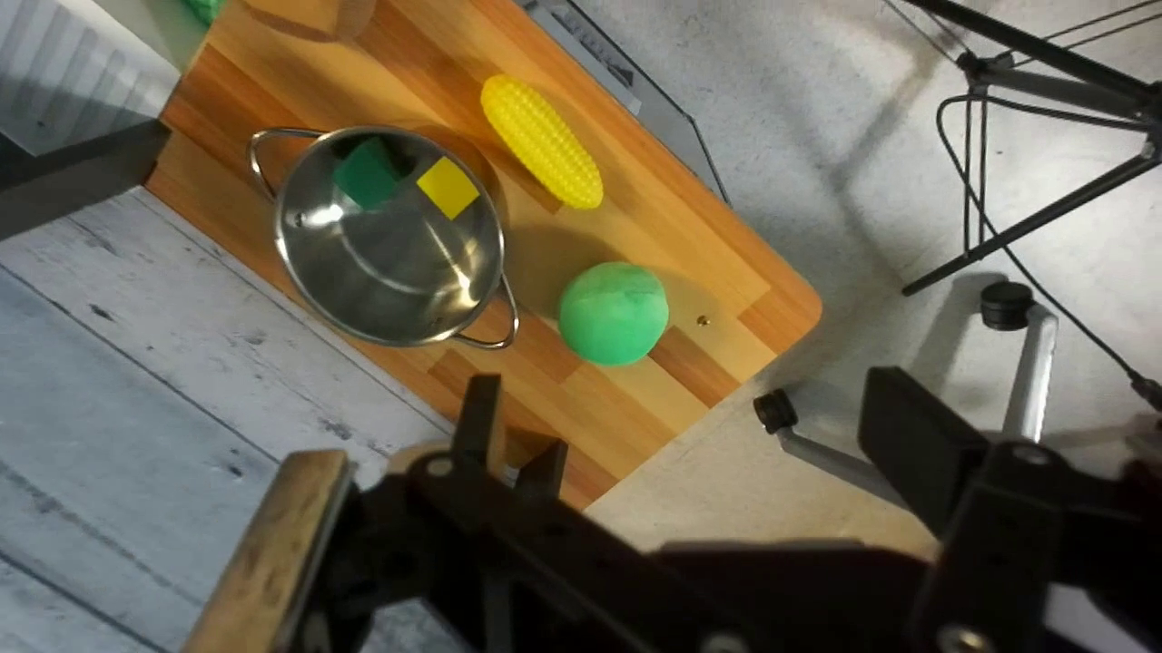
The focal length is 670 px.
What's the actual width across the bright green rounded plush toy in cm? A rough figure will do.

6 centimeters

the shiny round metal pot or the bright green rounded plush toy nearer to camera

the bright green rounded plush toy

